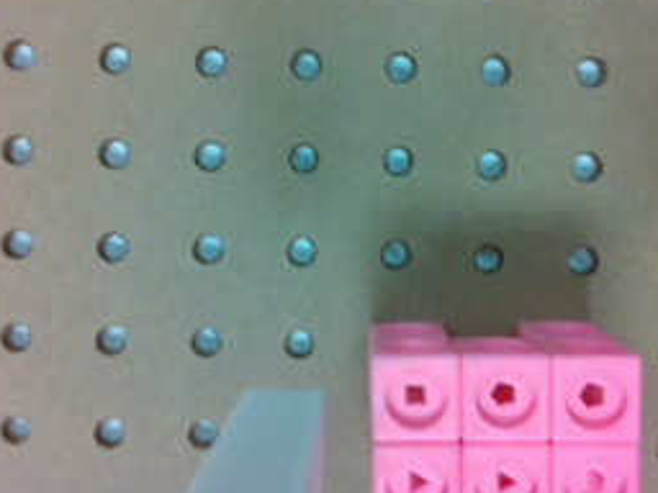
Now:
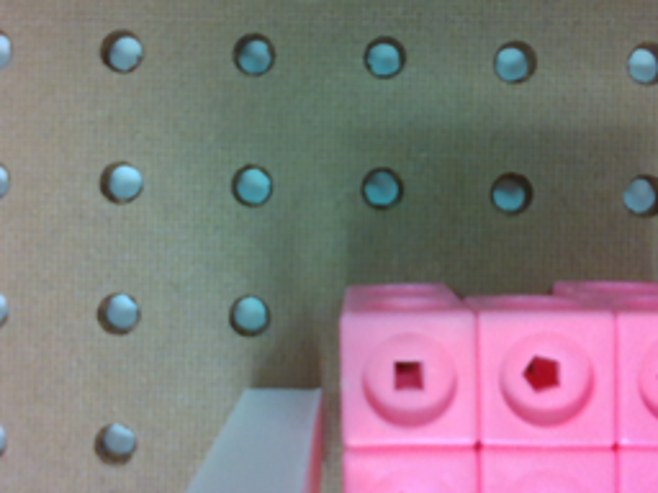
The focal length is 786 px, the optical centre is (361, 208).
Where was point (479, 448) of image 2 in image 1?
[461, 442]
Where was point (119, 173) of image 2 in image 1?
[205, 241]
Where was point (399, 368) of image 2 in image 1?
[409, 389]
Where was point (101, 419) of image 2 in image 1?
[193, 417]
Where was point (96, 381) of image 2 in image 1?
[189, 391]
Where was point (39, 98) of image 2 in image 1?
[150, 188]
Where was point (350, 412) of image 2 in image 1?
[377, 418]
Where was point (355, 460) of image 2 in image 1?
[380, 450]
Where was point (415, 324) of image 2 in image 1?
[420, 362]
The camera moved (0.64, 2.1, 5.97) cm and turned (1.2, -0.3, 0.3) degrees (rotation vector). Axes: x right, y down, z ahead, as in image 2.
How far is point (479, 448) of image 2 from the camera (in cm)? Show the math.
Same point in image 1: (461, 442)
Lens distortion: small
With the camera's turn undone = (461, 442) rotated by (-1.2, 0.3, -0.3) degrees = (467, 460)
Shift in x = 467 − 479 = -12 px
Pixels from centre = 467 − 361 = 106 px
Depth = (focal length × move right − pixels from centre × move ahead) ÷ shift = (786 × 0.64 − 106 × 5.97) ÷ (-12) = (503.04 − 632.82) ÷ (-12) = -129.78 ÷ (-12) = 10.8 cm
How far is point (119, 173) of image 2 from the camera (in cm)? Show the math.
Same point in image 1: (205, 241)
Lens distortion: small
With the camera's turn undone = (205, 241) rotated by (-1.2, 0.3, -0.3) degrees = (209, 258)
Shift in x = 209 − 119 = 90 px
Pixels from centre = 209 − 361 = -152 px
Depth = (focal length × move right − pixels from centre × move ahead) ÷ shift = (786 × 0.64 − (-152) × 5.97) ÷ 90 = (503.04 − (-907.44)) ÷ 90 = 1410.48 ÷ 90 = 15.7 cm
